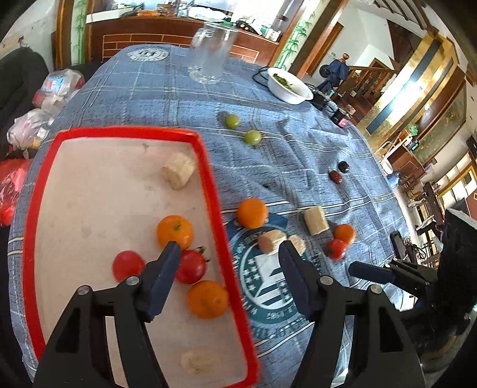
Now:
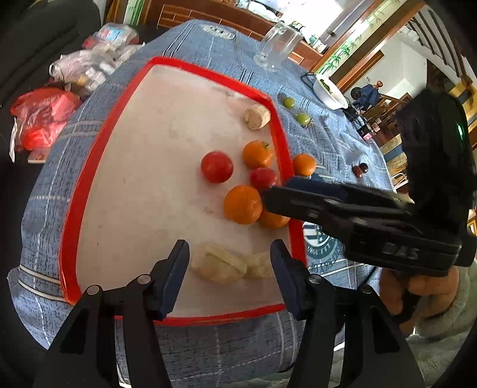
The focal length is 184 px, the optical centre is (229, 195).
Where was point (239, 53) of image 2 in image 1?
[171, 74]
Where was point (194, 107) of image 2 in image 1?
[104, 185]
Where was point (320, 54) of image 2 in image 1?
[276, 42]
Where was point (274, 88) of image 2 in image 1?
[209, 109]
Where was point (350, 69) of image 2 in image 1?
[311, 50]
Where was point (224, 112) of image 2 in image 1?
[139, 177]
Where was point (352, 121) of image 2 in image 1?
[322, 110]
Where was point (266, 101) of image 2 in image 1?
[193, 138]
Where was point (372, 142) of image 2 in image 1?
[350, 126]
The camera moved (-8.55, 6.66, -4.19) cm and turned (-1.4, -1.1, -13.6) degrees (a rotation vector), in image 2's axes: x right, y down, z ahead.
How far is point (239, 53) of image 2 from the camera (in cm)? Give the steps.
Match in image 1: (171, 74)
Lens distortion: too large to triangulate
Depth ≈ 38.9 cm
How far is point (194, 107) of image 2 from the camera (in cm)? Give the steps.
Match in image 1: (104, 185)
Lens distortion: too large to triangulate
Depth ≈ 21.9 cm
